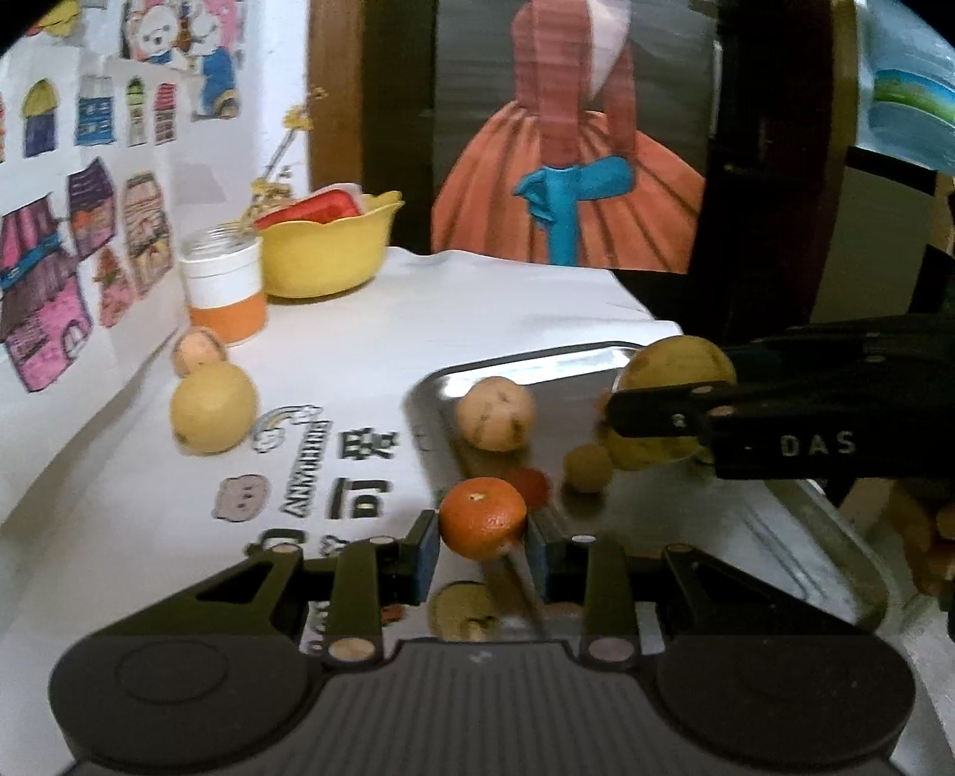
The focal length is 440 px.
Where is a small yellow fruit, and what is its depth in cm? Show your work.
Pixel: (588, 469)
Opposite edges: (588, 443), (588, 493)
Span in pixels = 493 - 443 = 50 px
Actual span ≈ 2.7 cm
Depth = focal length * actual span / span in pixels = 440 * 2.7 / 50 = 23.8 cm
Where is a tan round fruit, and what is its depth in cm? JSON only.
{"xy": [496, 415], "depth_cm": 24.7}
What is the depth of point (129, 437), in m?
0.252
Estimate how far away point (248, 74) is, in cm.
38.4
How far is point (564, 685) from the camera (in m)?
0.051
